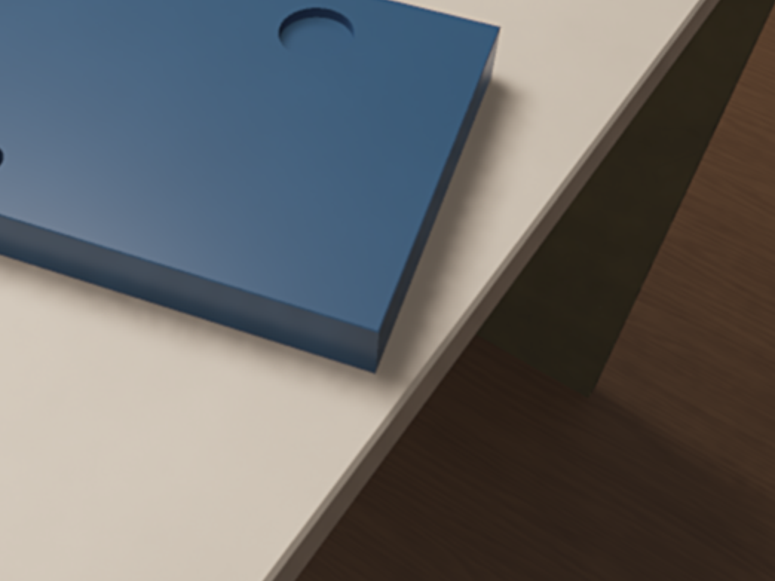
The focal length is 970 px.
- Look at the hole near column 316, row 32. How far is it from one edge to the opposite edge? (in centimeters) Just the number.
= 3.1
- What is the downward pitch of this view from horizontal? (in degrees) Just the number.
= 55
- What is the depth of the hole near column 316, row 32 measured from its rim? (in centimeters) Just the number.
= 0.5
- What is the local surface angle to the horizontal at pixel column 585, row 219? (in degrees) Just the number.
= 90
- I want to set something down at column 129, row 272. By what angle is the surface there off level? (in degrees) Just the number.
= 90
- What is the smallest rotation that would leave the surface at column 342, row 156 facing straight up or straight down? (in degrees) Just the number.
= 0
